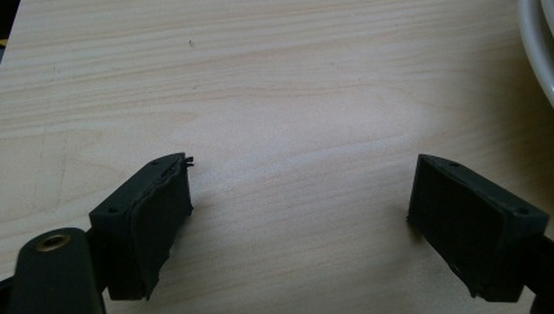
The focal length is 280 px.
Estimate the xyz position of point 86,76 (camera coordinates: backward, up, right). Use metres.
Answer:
(-0.132, 0.038, -0.089)

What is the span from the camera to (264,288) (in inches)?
3.50

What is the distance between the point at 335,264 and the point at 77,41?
0.530 ft

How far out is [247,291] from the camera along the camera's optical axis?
3.49 inches

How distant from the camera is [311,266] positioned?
92 millimetres

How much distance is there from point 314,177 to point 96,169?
0.084 m

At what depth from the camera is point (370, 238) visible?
9.6 centimetres

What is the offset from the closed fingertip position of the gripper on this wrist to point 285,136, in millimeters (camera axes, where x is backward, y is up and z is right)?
(-3, 15, -7)

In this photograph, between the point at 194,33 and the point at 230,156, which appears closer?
the point at 230,156

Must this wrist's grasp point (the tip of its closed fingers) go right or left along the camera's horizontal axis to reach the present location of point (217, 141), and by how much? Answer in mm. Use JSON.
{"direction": "left", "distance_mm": 34}

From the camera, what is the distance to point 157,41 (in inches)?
5.64

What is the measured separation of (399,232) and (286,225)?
0.127 ft

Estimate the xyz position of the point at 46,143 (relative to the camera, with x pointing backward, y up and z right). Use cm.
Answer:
(-11.5, 0.5, -9.4)

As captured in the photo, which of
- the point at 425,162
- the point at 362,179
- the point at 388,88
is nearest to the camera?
the point at 425,162

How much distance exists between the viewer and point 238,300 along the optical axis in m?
0.088

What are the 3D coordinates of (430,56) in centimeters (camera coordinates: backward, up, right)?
(-13.8, 4.9, 7.6)

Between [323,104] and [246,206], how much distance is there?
56 millimetres

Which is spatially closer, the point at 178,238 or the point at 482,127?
the point at 178,238

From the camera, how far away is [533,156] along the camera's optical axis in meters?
0.112

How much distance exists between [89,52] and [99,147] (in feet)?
0.190

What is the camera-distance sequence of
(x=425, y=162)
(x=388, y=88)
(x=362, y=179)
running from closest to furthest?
(x=425, y=162)
(x=362, y=179)
(x=388, y=88)

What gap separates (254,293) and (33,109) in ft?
0.405

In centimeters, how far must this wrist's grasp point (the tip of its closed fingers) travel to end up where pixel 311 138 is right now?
1.5

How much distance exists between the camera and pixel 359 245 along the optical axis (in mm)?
95

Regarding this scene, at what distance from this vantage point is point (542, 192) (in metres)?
0.104

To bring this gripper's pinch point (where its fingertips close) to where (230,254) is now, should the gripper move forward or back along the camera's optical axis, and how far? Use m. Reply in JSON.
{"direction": "back", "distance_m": 0.018}

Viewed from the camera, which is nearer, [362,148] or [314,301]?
[314,301]
